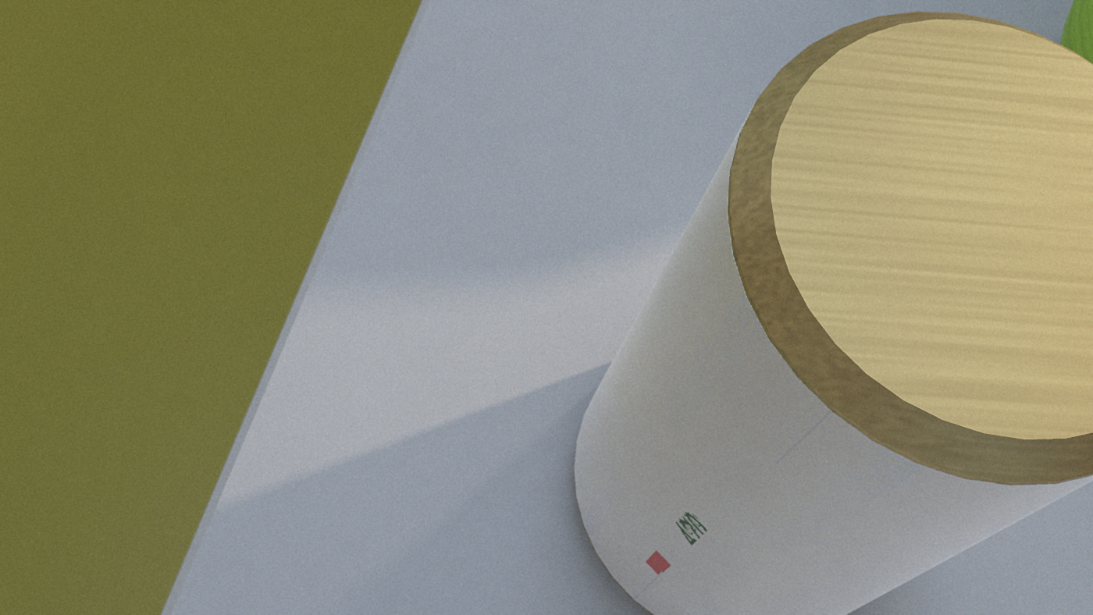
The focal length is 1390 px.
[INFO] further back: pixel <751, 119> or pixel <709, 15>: pixel <709, 15>
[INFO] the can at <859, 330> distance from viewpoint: 16.4 centimetres
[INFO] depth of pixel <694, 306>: 18.8 centimetres
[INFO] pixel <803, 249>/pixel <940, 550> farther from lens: pixel <940, 550>
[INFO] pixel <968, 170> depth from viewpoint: 17.5 centimetres
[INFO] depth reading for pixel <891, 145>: 17.4 centimetres
